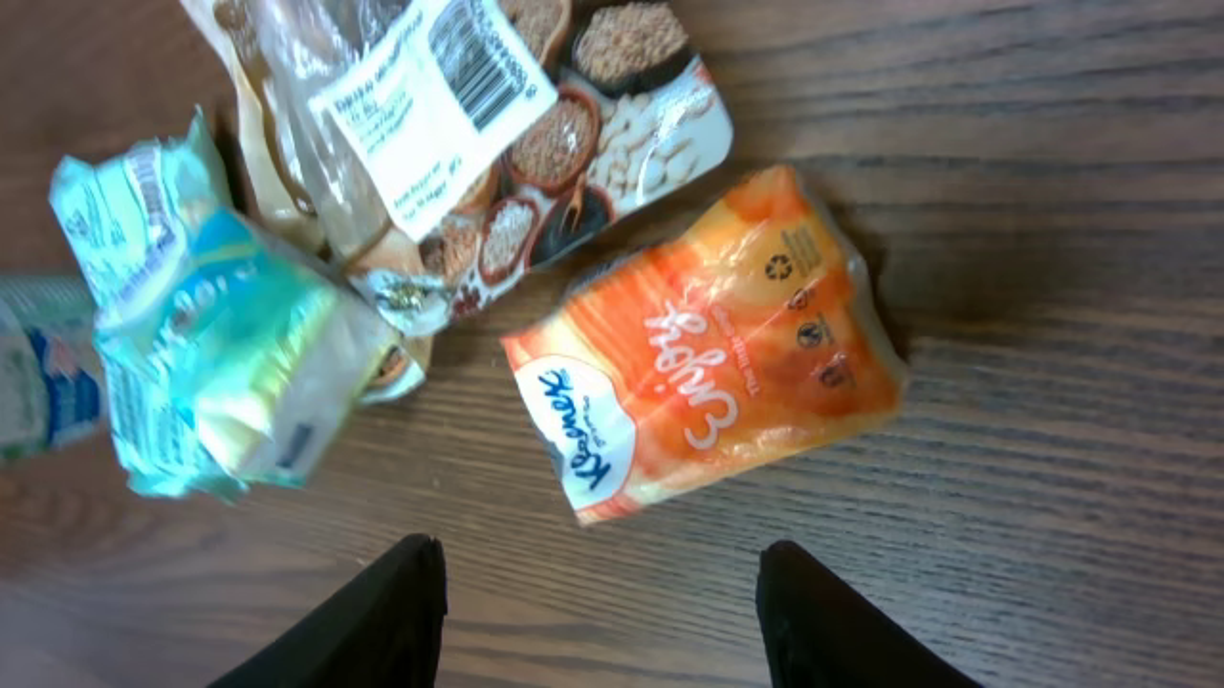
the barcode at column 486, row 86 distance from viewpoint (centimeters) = 11.6
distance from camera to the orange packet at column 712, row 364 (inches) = 4.7
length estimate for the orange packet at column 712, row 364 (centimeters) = 7.3
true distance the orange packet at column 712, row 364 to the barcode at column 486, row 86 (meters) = 0.067
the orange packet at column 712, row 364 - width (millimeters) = 47
